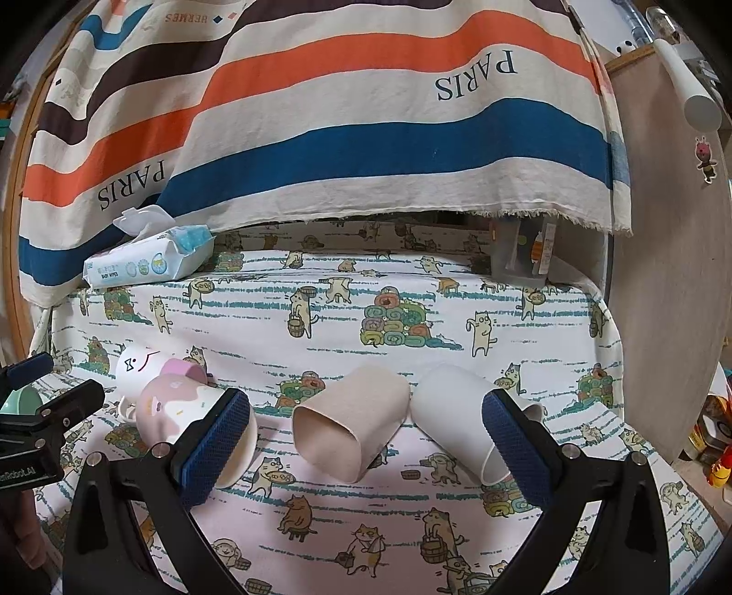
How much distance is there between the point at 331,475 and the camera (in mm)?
211

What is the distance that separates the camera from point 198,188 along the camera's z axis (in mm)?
314

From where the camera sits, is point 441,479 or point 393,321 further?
point 393,321

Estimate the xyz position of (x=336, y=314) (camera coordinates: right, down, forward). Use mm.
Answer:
(-31, 5, 291)

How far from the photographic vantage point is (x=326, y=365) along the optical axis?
29.9cm

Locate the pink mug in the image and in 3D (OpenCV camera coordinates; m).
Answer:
[182, 408], at (-0.137, 0.074, 0.167)

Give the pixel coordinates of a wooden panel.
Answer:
(668,275)

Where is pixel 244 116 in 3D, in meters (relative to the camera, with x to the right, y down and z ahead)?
(-0.158, -0.247, 0.273)

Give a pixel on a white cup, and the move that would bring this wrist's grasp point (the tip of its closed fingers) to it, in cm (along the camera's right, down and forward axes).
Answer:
(458, 421), offset (7.5, 5.8, 8.4)

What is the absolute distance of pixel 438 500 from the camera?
0.181m

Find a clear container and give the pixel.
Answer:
(522, 252)

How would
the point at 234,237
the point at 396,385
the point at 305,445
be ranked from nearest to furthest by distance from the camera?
the point at 305,445
the point at 396,385
the point at 234,237

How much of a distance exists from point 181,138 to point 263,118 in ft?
0.502

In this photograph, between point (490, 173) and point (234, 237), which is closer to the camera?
point (490, 173)

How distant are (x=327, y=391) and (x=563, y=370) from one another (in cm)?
29.9

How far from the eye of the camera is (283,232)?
41.9cm

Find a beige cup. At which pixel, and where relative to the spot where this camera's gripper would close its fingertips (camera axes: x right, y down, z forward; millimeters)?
[349,426], offset (-13, 46, 57)

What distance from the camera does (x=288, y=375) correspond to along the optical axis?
300mm

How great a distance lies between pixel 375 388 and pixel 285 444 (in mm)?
109

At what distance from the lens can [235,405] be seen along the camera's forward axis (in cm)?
9.4

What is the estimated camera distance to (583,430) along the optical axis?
0.238 m

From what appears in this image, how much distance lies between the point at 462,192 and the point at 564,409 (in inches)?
11.71
